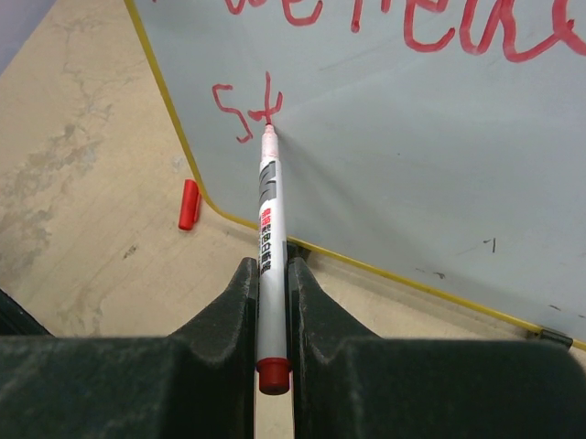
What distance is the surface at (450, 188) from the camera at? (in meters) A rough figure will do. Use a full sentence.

From where the picture was taken, the surface at (450, 188) is about 0.17 meters away.

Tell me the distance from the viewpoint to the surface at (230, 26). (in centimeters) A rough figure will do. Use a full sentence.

The camera is separated from the surface at (230, 26) by 17 centimeters.

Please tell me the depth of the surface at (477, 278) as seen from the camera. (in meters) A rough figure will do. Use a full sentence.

Along the camera's viewing axis, the surface at (477, 278) is 0.20 meters out.

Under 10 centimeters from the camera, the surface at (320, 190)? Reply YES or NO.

NO

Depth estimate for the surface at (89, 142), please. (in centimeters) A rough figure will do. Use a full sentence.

Looking through the camera, the surface at (89, 142) is about 40 centimeters away.

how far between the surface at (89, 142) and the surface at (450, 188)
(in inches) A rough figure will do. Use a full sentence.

As the crow flies, the surface at (89, 142) to the surface at (450, 188) is 14 inches.

